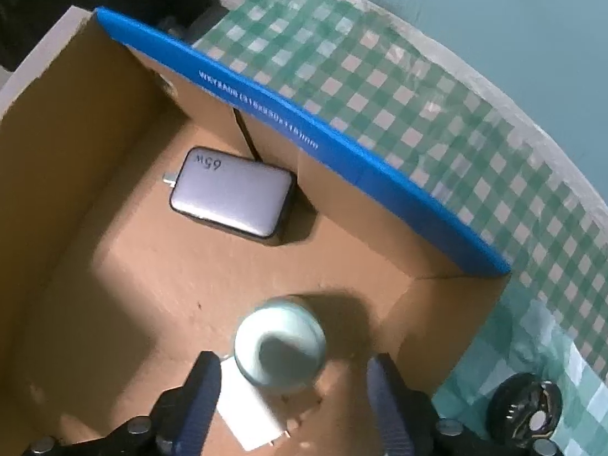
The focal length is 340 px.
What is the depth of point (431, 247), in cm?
13.0
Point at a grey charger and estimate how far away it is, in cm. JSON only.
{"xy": [232, 193], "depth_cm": 17.8}
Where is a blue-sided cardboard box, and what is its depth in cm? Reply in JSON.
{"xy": [75, 298], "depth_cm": 21.9}
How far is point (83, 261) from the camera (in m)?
0.219
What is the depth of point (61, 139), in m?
0.155
